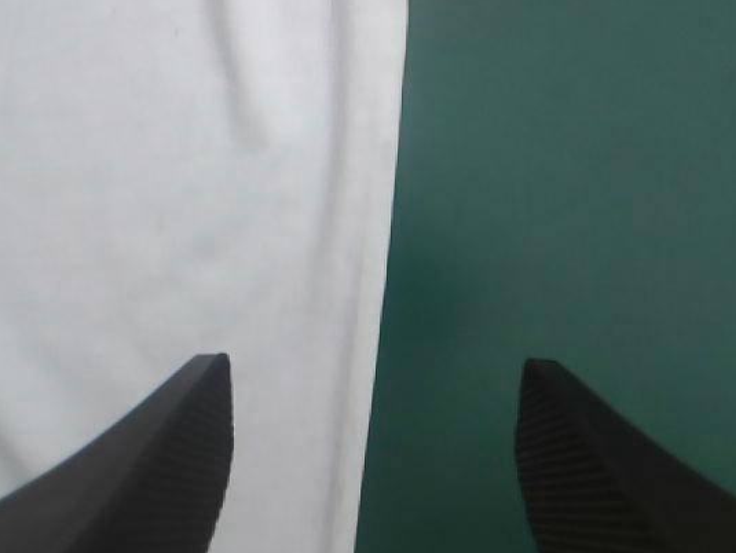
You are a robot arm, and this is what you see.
Input: Guess how far point x=18, y=161 is from the lens. [inches]
Output: 10.3
Input: Guess how far point x=497, y=282 is from the lens. [inches]
Output: 10.5
Input: Guess how far point x=92, y=99 is from the lens. [inches]
Output: 10.2
